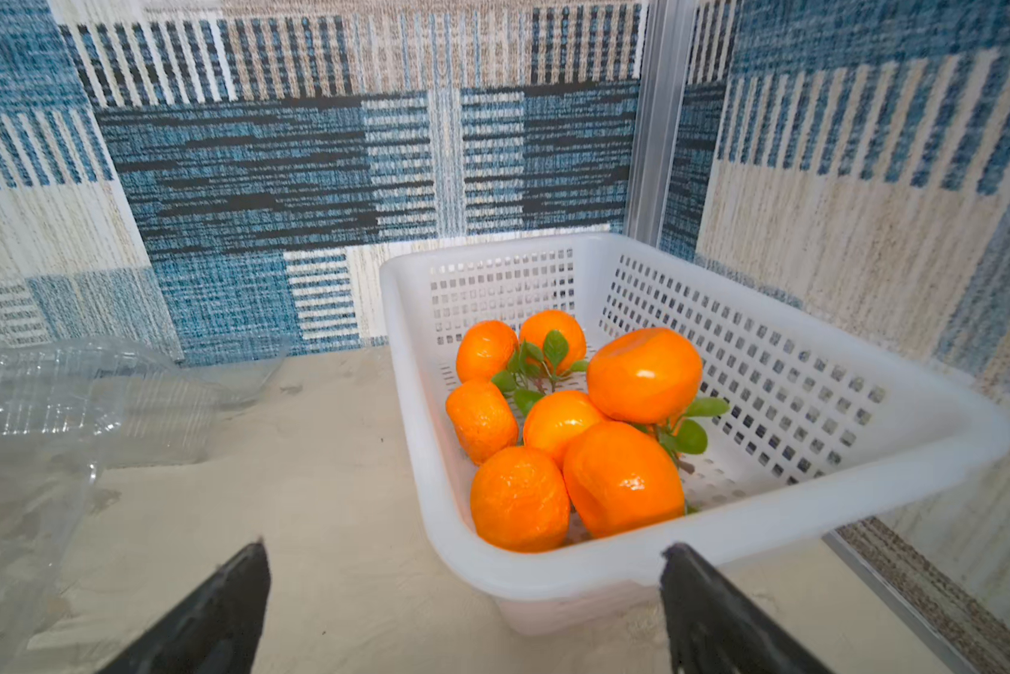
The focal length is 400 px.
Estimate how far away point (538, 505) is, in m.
0.220
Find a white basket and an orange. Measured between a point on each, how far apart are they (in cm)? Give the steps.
White basket: pixel (846, 432), depth ≈ 23.4 cm
Orange: pixel (519, 500), depth ≈ 22.0 cm
Difference in the image plane ≈ 19.5 cm
Depth difference = 23.4 - 22.0 = 1.4 cm
Straight-line distance = √(difference in the image plane² + depth difference²) = √(19.5² + 1.4²) = 19.6 cm
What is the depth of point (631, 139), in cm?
46.4
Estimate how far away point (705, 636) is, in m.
0.081
